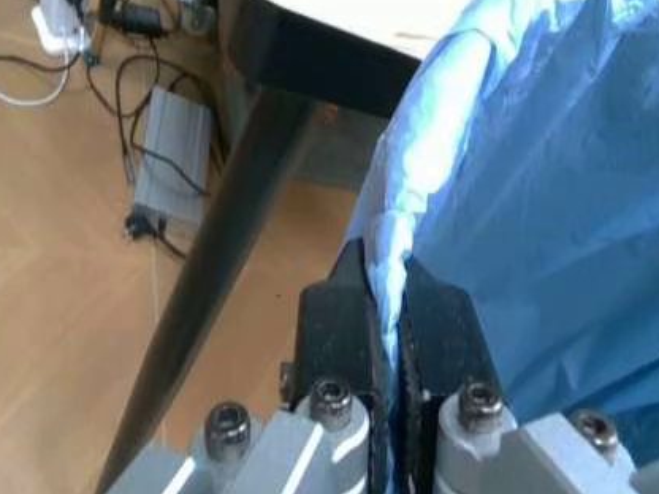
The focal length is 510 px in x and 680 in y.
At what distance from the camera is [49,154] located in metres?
1.00

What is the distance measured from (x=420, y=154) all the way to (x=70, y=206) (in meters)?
0.99

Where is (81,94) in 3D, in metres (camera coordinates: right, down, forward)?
(-0.521, -0.241, 1.092)

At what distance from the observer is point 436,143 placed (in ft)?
0.45

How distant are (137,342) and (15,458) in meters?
0.23

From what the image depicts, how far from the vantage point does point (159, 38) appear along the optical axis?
4.166 feet

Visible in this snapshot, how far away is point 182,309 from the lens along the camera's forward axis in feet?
1.56

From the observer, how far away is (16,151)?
97.0cm

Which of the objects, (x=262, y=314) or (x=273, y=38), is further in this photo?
(x=262, y=314)

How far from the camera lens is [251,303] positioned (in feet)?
3.53

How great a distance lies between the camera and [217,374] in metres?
0.97

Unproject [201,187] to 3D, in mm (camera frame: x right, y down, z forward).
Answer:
(-265, -93, 1083)

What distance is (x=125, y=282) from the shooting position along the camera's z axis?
0.96 meters

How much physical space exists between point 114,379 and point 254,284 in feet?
1.06

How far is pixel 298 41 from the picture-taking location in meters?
0.25

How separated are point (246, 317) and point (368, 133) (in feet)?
1.61

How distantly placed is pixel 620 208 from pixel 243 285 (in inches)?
37.03

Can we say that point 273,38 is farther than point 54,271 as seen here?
No

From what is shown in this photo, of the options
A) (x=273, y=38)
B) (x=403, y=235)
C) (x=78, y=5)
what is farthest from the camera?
(x=78, y=5)

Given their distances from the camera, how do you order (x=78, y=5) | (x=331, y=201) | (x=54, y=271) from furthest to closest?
(x=331, y=201) → (x=78, y=5) → (x=54, y=271)

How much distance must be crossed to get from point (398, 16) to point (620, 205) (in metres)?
0.12

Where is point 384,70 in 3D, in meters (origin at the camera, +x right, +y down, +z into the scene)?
(0.029, -0.068, 0.265)
